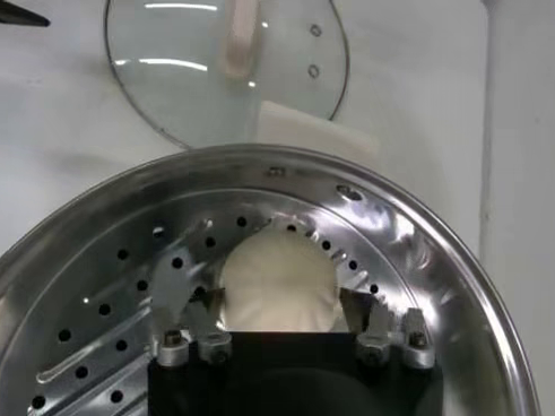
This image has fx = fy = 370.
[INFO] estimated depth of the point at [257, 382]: 13.0 cm
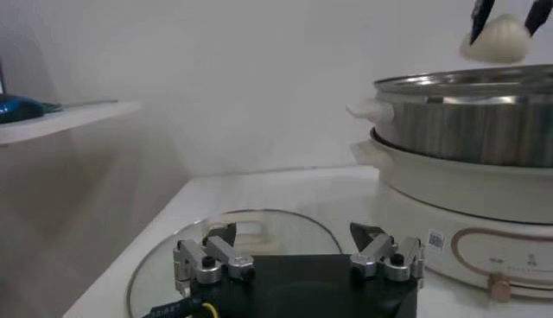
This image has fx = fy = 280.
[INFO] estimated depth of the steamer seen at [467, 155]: 26.6 cm
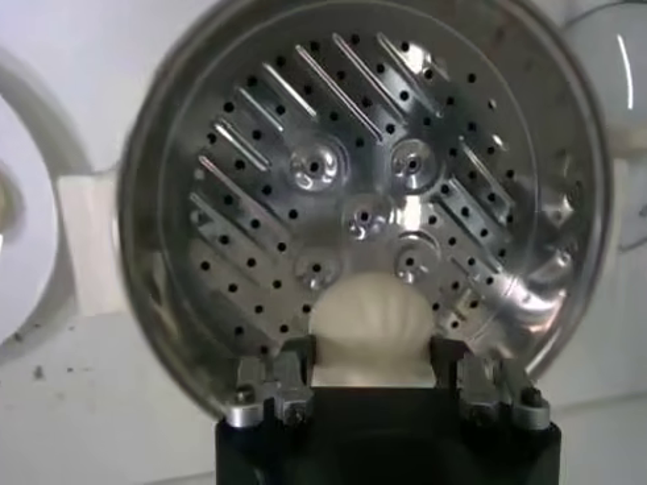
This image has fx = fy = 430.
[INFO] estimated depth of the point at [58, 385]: 45.8 cm
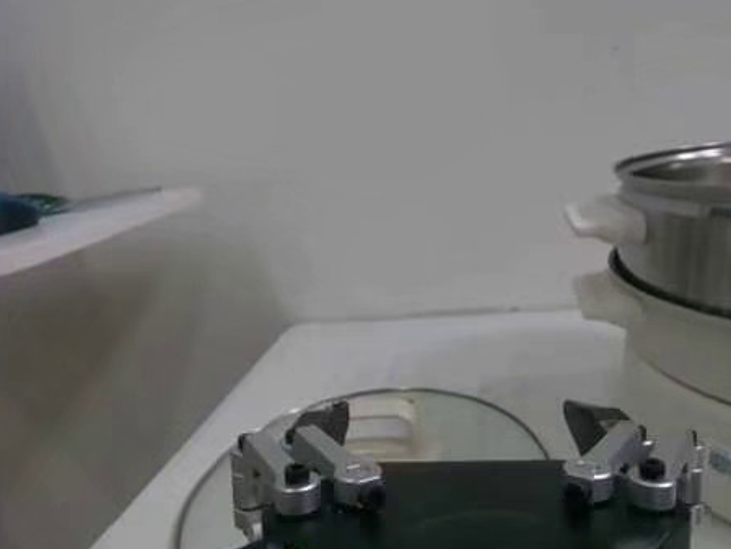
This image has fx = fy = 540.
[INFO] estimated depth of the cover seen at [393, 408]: 40.0 cm
